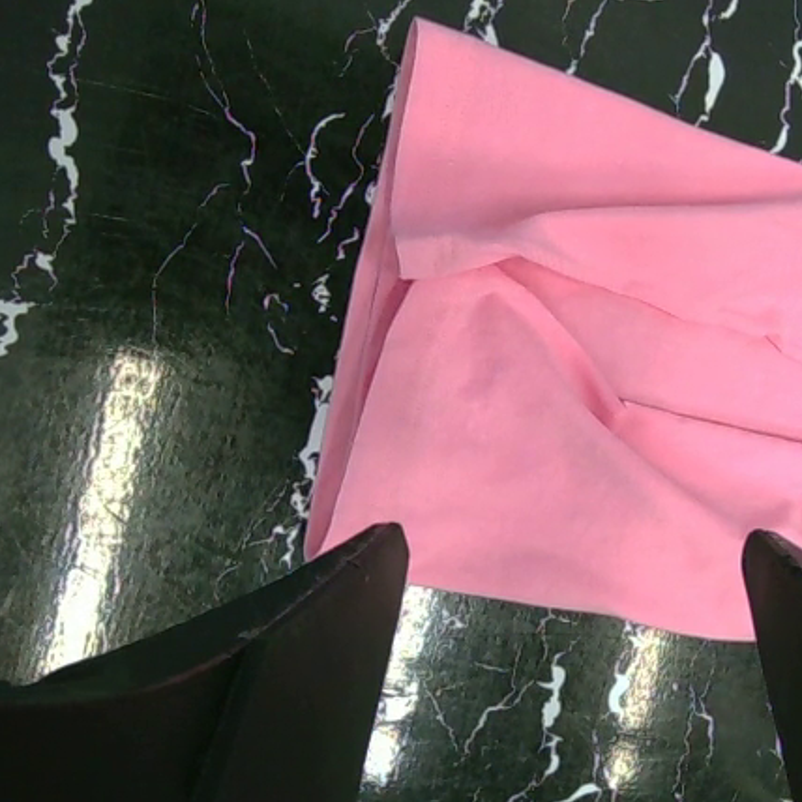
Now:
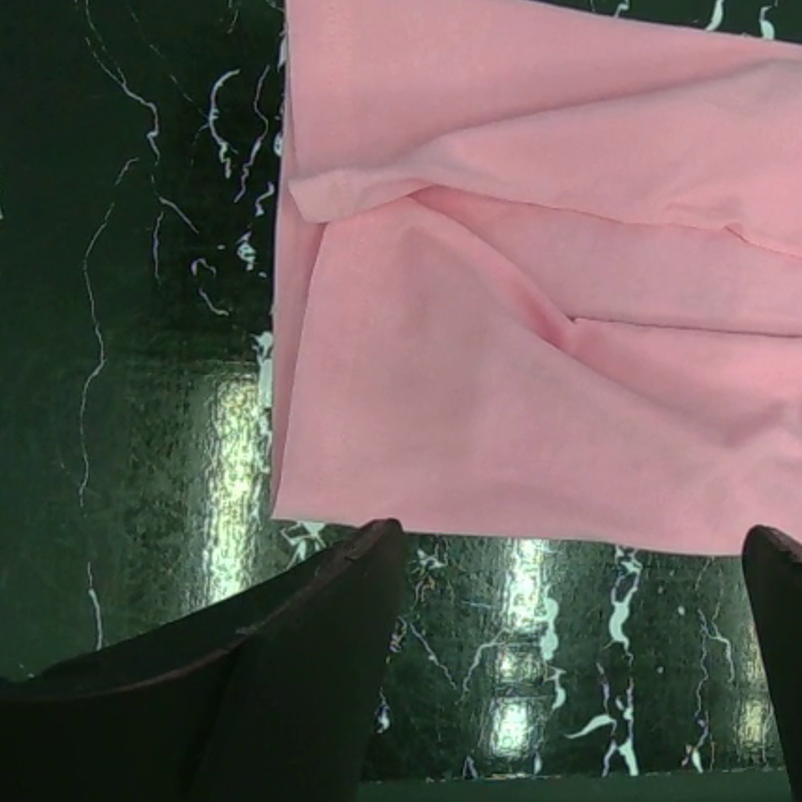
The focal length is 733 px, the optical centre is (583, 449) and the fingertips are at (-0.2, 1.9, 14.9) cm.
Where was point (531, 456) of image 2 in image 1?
[564, 527]
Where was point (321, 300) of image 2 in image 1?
[395, 352]
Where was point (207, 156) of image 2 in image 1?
[297, 193]
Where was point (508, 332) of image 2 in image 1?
[564, 407]
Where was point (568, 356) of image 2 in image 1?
[615, 437]
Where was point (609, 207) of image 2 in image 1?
[670, 302]
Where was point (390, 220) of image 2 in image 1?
[473, 284]
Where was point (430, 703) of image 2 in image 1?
[429, 763]
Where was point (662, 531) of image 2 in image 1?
[672, 611]
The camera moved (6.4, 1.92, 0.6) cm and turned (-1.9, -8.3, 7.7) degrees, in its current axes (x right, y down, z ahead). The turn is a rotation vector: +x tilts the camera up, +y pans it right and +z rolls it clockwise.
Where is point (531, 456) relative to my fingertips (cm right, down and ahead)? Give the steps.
Match in image 1: (564, 527)
Lens distortion: small
Without the rotation = (564, 527) rotated by (1.9, 8.3, -7.7) degrees = (679, 498)
Shift in x = 679 - 531 = 148 px
Pixels from centre = 679 - 583 = 96 px
Depth = (focal length * move right - pixels from centre * move ahead) / shift = (733 * 6.4 - 96 * 0.6) / 148 = (4691.2 - 57.6) / 148 = 4633.6 / 148 = 31.3 cm
Right of the camera = (x - centre x) * depth / focal length = (531 - 583) * 31.3 / 733 = -2.2 cm
Down from the camera = (y - centre y) * depth / focal length = (456 - 449) * 31.3 / 733 = 0.3 cm
Offset = (right, down, depth) - fingertips = (-2.2, 0.3, 31.3) - (-0.2, 1.9, 14.9) = (-2.0, -1.6, 16.4) cm
Is that point where the fingertips would close? no
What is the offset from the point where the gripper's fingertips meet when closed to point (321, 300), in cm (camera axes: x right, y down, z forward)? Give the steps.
Match in image 1: (395, 352)
Lens distortion: small
Without the rotation = (395, 352) rotated by (1.9, 8.3, -7.7) degrees = (491, 349)
Shift in x = 491 - 321 = 170 px
Pixels from centre = 491 - 583 = -92 px
Depth = (focal length * move right - pixels from centre * move ahead) / shift = (733 * 6.4 - (-92) * 0.6) / 170 = (4691.2 - (-55.2)) / 170 = 4746.4 / 170 = 27.9 cm
Right of the camera = (x - centre x) * depth / focal length = (321 - 583) * 27.9 / 733 = -10.0 cm
Down from the camera = (y - centre y) * depth / focal length = (300 - 449) * 27.9 / 733 = -5.7 cm
Offset = (right, down, depth) - fingertips = (-10.0, -5.7, 27.9) - (-0.2, 1.9, 14.9) = (-9.8, -7.6, 13.0) cm
Is that point where the fingertips would close? no
